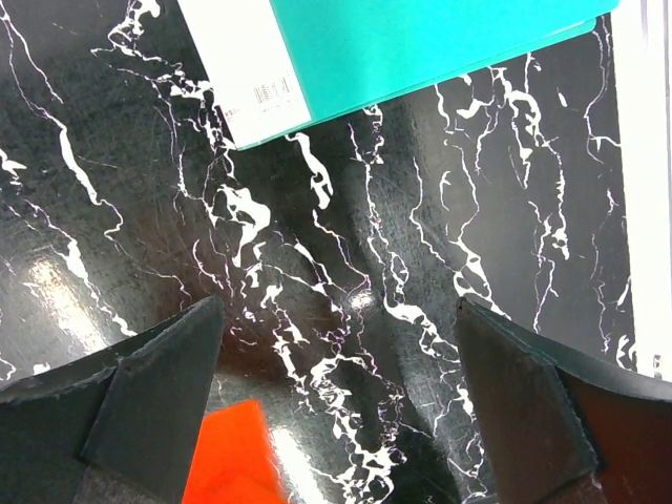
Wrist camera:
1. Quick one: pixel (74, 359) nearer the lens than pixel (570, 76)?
No.
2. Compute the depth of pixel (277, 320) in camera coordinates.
Roughly 12.3in.
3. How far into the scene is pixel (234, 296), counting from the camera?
Roughly 11.9in.
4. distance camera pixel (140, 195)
Roughly 10.6in.
